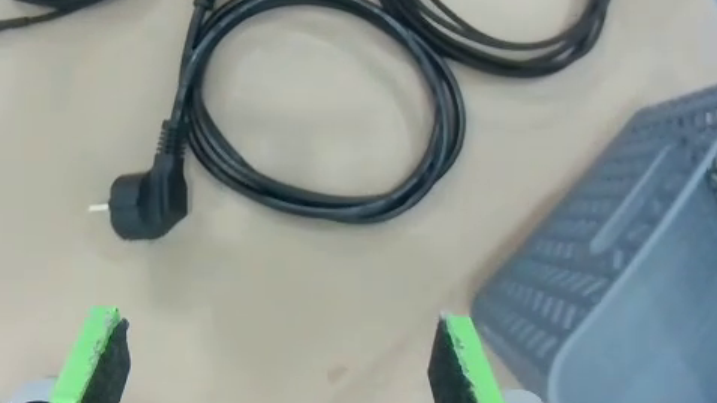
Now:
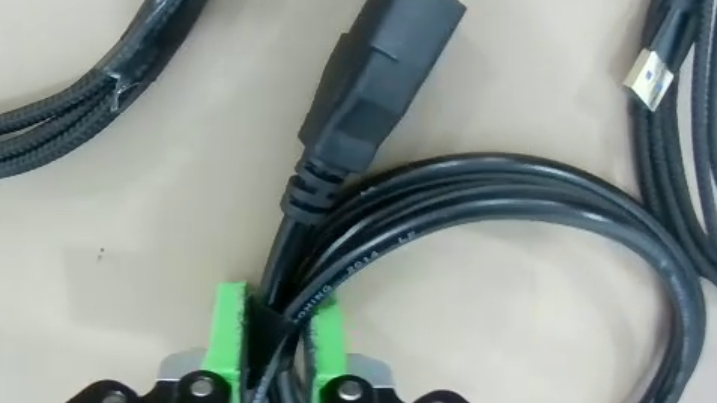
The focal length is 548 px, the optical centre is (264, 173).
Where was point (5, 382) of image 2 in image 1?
[55, 141]
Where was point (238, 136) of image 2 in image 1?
out of view
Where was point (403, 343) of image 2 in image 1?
[275, 85]
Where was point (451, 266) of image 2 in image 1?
[292, 41]
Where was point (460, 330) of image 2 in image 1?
[304, 77]
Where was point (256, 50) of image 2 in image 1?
out of view
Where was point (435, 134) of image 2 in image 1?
out of view
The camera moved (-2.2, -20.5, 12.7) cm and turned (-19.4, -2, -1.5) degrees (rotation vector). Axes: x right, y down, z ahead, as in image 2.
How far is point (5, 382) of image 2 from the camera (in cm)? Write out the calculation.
Same point in image 1: (55, 141)
Lens distortion: too large to triangulate
Depth by eye ≈ 17.3 cm
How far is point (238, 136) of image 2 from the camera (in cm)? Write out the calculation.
Same point in image 1: out of view, so can't triangulate
Depth by eye ≈ 13.7 cm
